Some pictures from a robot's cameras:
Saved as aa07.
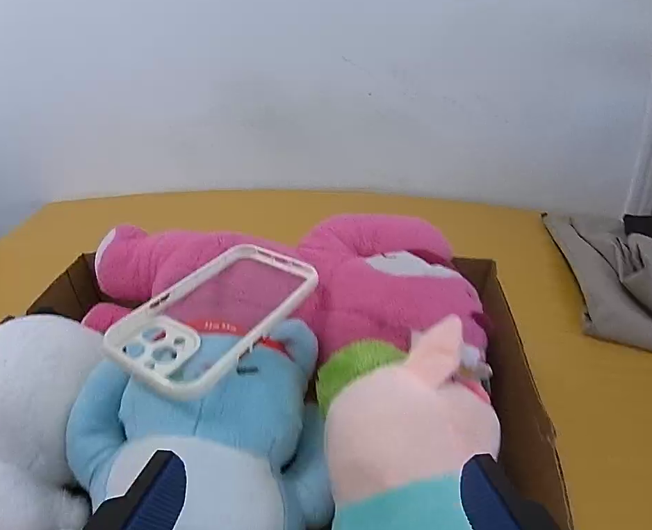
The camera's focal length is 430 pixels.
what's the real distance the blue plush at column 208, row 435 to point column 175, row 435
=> My estimate is 1.8 centimetres.
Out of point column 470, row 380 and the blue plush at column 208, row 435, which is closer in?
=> It's the blue plush at column 208, row 435.
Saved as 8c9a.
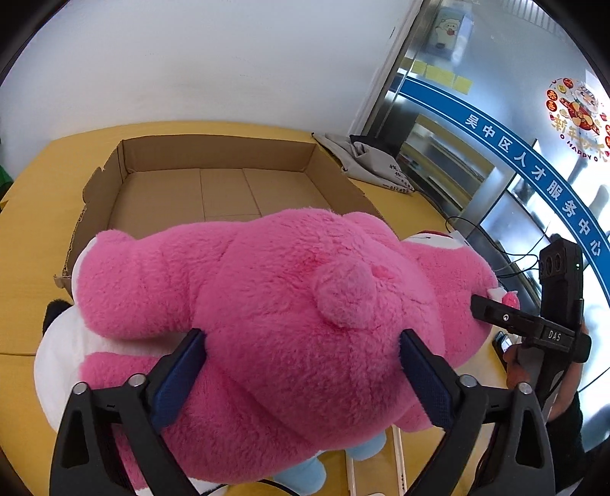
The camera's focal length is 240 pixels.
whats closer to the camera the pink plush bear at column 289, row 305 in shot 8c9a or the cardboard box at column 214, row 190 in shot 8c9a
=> It looks like the pink plush bear is nearer.
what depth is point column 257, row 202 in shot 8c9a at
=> About 42.5 centimetres.
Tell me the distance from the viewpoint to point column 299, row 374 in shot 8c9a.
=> Point column 299, row 374 in shot 8c9a sits about 8.5 centimetres away.
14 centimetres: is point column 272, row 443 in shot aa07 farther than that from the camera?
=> yes
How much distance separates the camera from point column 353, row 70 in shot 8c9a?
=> I'd say 72.3 centimetres.
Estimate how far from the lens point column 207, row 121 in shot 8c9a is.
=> 70.3 centimetres, roughly.
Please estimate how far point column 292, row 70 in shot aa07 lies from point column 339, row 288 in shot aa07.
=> About 55.4 centimetres, straight-line.
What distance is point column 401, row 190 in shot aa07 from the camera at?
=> I'd say 81.7 centimetres.
